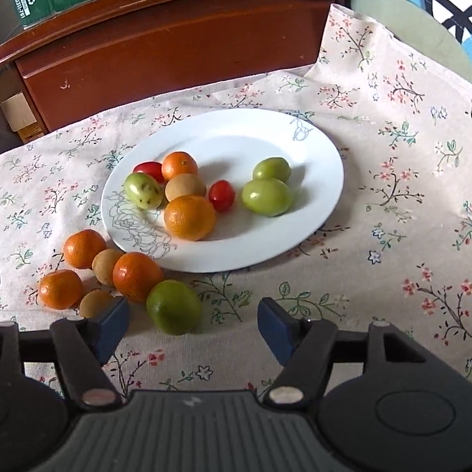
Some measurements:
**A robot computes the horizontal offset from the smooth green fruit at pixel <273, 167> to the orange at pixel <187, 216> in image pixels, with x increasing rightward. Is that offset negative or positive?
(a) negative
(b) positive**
a

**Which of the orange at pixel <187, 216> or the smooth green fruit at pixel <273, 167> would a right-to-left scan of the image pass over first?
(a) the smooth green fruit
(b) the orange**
a

